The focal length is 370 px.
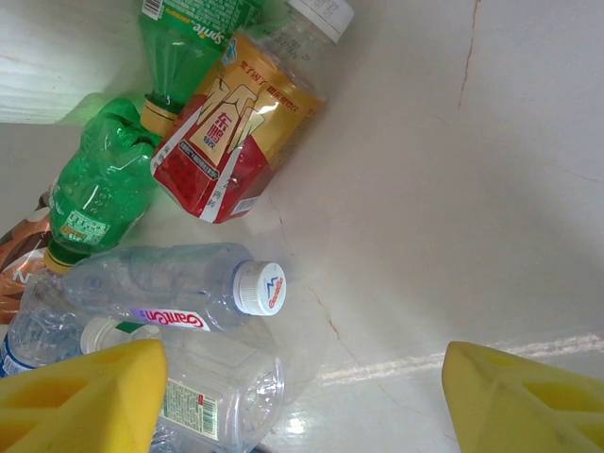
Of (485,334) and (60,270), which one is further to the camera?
(60,270)

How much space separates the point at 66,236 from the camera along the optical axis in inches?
10.45

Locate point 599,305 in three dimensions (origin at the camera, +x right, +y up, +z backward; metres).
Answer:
(0.136, -0.036, -0.166)

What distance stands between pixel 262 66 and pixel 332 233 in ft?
0.334

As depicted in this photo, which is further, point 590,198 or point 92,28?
point 92,28

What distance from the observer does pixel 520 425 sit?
0.063m

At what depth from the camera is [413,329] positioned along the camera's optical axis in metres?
0.208

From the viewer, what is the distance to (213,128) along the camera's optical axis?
0.188 m

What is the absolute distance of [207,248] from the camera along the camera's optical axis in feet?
0.753

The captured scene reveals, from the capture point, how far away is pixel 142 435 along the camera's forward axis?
0.268 feet

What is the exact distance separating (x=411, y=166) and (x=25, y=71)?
8.52 inches

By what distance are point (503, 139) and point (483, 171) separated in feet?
0.056

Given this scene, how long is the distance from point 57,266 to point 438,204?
298mm

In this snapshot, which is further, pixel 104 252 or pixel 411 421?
pixel 104 252

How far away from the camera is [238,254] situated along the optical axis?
22.8 centimetres

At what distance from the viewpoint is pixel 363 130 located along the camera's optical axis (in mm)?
208

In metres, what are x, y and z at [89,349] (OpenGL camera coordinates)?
(-0.162, -0.095, -0.283)
